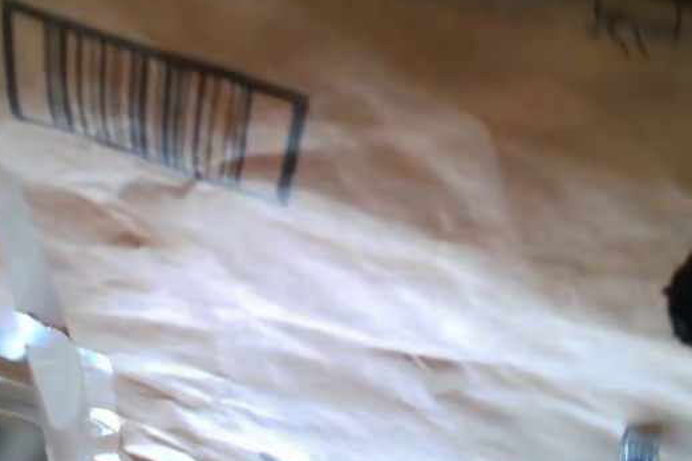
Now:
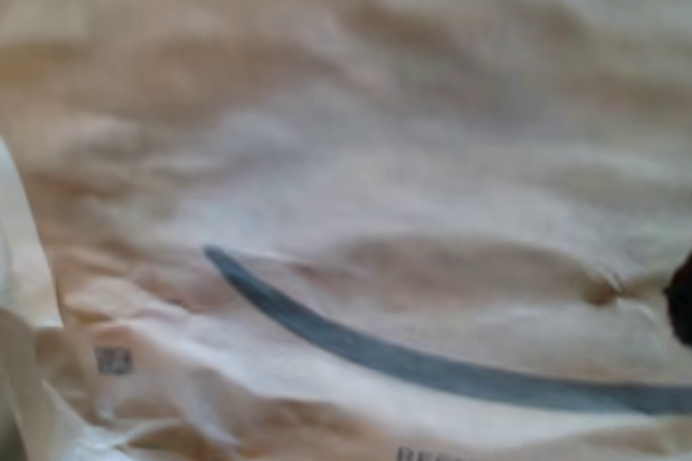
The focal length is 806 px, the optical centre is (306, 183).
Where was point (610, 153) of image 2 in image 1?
out of view
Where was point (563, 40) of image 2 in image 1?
[608, 455]
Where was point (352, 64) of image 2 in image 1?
[431, 416]
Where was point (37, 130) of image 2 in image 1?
[143, 364]
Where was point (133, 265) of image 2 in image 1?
[196, 448]
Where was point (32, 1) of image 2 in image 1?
[173, 316]
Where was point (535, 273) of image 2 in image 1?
out of view
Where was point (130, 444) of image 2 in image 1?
out of view
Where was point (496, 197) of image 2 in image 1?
out of view
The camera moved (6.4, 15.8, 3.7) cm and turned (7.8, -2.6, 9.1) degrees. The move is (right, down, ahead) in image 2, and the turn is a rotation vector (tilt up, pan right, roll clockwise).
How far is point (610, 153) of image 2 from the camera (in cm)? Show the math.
Same point in image 1: out of view, so can't triangulate
Depth ≈ 25.9 cm
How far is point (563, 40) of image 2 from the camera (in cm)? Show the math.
Same point in image 1: (608, 455)
Lens distortion: small
Without the rotation = (608, 455) rotated by (-7.8, 2.6, -9.1) degrees = (720, 531)
Disparity in y = 531 - 40 = 491 px
Pixels from centre = 531 - 183 = 348 px
Depth = (focal length · move down - pixels from centre · move ahead) / disparity = (806 · 15.8 - 348 · 3.7) / 491 = (12734.8 - 1287.6) / 491 = 11447.2 / 491 = 23.3 cm
